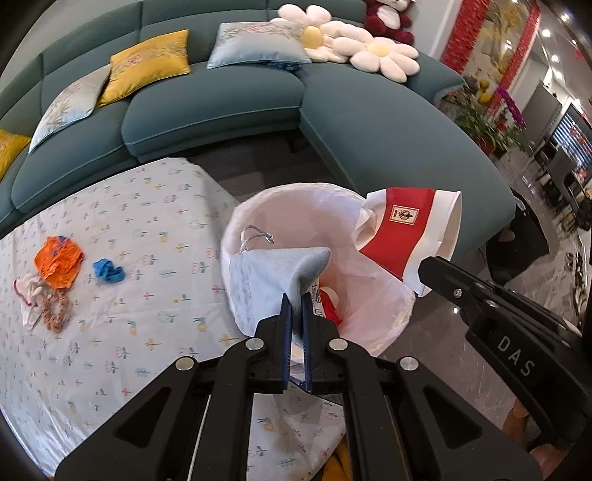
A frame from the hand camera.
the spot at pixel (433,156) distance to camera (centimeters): 56.0
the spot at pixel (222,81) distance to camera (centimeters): 64.8
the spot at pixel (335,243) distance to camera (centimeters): 41.7
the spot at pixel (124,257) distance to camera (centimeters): 25.7
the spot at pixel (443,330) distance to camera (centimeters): 70.9
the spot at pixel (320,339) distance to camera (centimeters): 8.2
